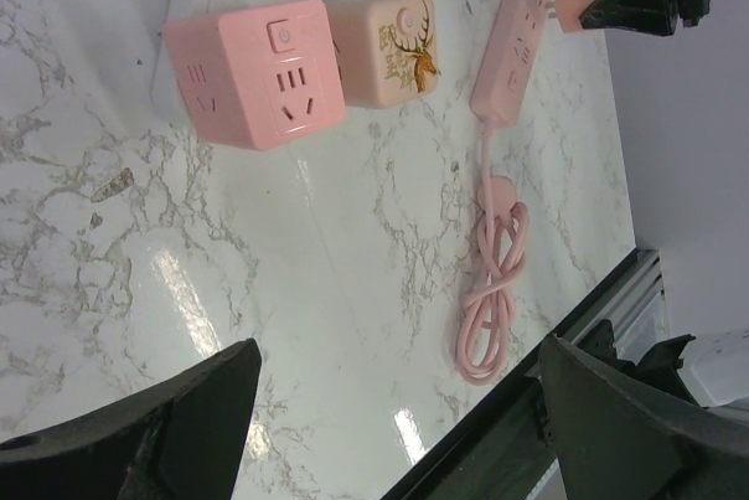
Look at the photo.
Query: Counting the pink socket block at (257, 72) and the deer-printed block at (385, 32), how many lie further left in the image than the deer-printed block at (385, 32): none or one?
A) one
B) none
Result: A
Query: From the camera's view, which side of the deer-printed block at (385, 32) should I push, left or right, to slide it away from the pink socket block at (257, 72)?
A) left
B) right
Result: A
